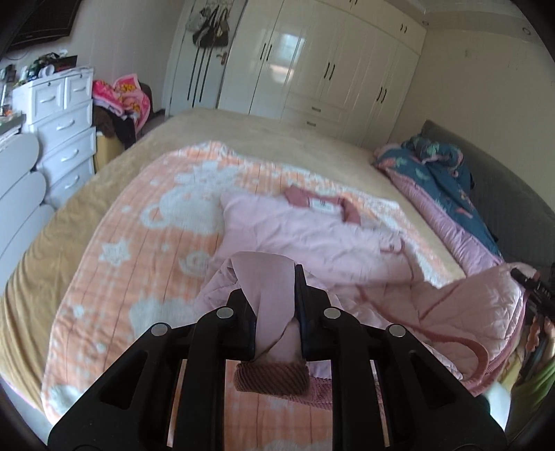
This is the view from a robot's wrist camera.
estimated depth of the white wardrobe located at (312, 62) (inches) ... 81
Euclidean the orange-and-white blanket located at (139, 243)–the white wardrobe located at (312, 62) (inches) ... 106
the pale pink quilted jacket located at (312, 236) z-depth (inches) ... 17
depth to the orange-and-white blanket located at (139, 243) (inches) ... 14
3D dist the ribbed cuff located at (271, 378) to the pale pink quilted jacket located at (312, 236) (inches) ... 14
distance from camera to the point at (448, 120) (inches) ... 66
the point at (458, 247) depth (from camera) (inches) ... 28
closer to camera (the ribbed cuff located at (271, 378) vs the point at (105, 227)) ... ribbed cuff located at (271, 378)
